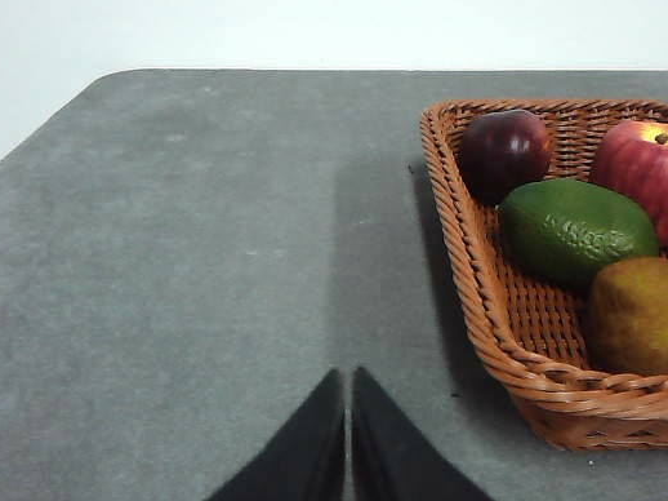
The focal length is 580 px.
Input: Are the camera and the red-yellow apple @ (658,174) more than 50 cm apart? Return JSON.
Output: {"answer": false}
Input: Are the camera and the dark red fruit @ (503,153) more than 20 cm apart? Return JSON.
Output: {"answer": true}
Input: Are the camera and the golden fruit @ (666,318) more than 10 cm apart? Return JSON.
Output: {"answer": true}
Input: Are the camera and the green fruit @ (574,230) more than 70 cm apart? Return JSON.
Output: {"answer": false}
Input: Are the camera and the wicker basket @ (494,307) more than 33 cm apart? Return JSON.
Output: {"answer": false}
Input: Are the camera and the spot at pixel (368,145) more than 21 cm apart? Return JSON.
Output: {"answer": true}
